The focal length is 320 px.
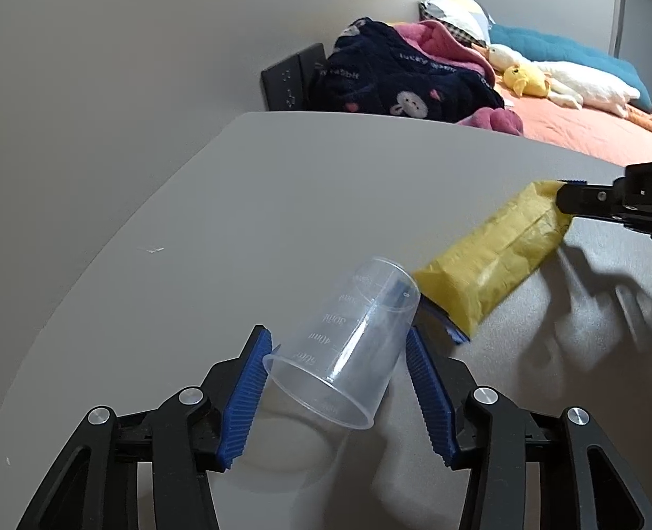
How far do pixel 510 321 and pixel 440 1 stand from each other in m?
1.865

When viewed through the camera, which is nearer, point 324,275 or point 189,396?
point 189,396

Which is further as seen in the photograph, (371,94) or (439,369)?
(371,94)

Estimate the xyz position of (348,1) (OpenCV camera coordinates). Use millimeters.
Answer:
(38, -533, 498)

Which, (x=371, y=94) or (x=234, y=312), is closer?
(x=234, y=312)

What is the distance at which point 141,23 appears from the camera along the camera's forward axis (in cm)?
17.8

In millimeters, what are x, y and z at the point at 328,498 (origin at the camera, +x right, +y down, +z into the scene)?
(0, 89, 100)

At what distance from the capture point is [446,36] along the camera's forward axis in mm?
372

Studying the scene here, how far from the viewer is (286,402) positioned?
130 mm

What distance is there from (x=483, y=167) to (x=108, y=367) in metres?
0.289

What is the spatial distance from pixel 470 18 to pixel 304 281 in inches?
69.62

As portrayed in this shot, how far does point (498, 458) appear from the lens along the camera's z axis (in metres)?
0.051

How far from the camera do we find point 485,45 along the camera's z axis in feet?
3.874

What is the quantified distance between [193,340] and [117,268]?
0.328ft

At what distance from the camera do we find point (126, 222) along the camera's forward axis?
236 millimetres

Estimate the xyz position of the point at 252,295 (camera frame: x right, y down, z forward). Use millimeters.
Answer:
(-39, 17, 170)

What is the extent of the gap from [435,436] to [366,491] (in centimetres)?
5.1

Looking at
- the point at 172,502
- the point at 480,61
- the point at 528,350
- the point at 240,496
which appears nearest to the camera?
the point at 172,502

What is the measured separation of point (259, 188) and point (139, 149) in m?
0.116

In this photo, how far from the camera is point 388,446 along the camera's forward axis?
0.112 metres

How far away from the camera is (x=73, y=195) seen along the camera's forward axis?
0.181 meters

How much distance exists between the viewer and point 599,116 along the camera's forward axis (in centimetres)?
87.5

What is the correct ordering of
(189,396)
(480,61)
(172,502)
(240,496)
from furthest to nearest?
(480,61)
(240,496)
(189,396)
(172,502)
